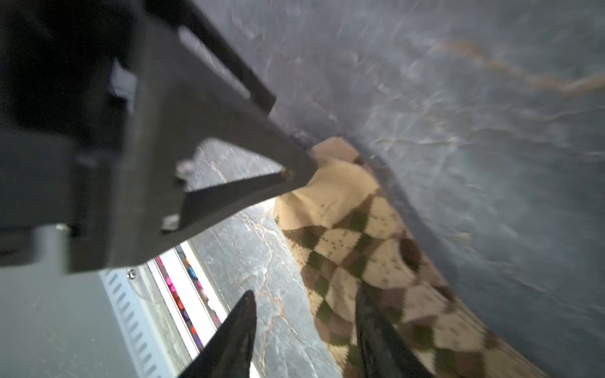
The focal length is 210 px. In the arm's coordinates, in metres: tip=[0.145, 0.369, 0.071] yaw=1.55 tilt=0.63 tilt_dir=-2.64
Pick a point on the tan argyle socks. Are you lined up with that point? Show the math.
Tan argyle socks: pixel (360, 249)
Going straight down, the gripper lands at: (327, 274)
Error right in the image ≈ 0.020 m
Error up in the image ≈ 0.015 m
Image right, in the arm's axes = (cos(yaw), sin(yaw)) = (cos(1.55), sin(1.55)) = (0.021, 1.000)
Image up, in the arm's axes = (-sin(yaw), cos(yaw)) = (-1.000, 0.021)
Move = error right * image right + error up * image up = 0.020 * (0.021, 1.000) + 0.015 * (-1.000, 0.021) = (-0.015, 0.020) m
Goal = tip + move = (0.145, 0.369) + (-0.015, 0.020) = (0.130, 0.389) m
Length of the move = sqrt((-0.015)^2 + 0.020^2) = 0.025 m
Lined up (within 0.02 m)? 0.025 >= 0.02, so no
